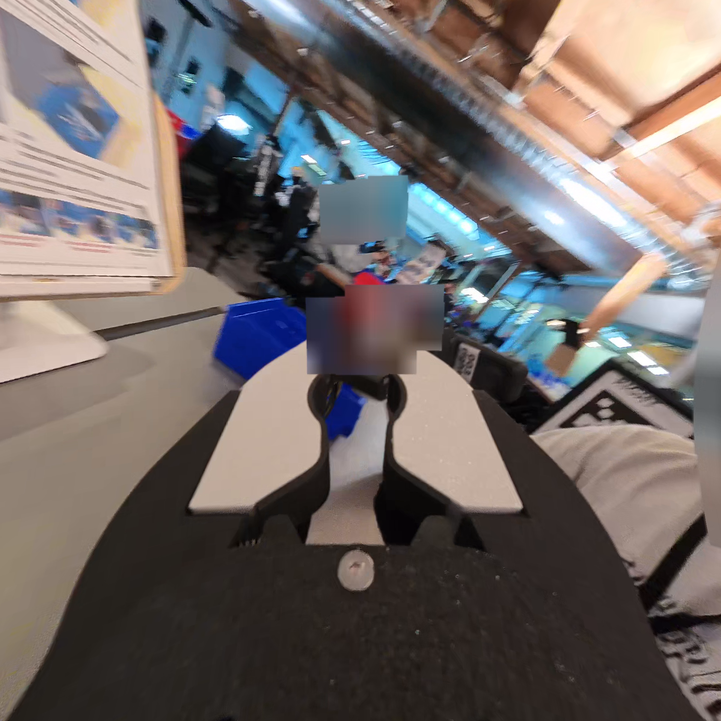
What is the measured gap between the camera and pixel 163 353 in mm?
475

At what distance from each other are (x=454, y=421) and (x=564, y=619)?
0.044 meters

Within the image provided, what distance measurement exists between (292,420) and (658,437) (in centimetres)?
56.7

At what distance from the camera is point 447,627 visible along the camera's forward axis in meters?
0.043

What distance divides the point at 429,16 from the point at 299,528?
466.9cm

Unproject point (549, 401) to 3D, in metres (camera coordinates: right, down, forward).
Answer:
(1.413, 0.307, 2.261)

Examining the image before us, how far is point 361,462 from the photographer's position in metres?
0.551

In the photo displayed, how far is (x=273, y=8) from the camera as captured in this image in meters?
3.657

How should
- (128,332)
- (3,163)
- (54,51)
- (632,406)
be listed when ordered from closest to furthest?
(3,163), (54,51), (128,332), (632,406)

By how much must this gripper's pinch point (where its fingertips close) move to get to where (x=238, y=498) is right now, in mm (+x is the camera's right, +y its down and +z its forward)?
(-24, 39, -80)

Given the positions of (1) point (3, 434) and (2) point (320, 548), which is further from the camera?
(1) point (3, 434)

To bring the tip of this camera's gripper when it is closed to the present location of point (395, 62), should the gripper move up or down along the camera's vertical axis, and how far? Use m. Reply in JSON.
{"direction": "up", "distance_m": 3.454}

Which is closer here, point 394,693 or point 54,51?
point 394,693

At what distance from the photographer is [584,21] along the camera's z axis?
8.298 feet

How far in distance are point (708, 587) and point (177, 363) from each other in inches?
27.71

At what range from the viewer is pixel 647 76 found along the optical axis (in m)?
2.603

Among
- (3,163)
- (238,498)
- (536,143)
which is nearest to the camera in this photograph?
(238,498)

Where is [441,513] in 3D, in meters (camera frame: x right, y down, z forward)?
(0.017, 0.032, 0.064)

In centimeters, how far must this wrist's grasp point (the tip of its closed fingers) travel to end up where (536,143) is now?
404.0

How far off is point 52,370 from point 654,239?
181.83 inches

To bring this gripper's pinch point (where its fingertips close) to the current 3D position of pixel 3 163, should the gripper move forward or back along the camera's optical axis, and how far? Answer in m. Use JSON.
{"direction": "forward", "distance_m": 0.089}

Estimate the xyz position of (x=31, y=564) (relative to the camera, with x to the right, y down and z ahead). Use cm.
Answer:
(-23.7, 14.7, 21.8)

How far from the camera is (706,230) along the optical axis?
3.076 meters

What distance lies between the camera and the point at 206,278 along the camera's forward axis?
31.27 inches

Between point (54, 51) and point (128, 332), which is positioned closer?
point (54, 51)

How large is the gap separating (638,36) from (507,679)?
411.3 cm

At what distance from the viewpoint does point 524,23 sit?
9.281 ft
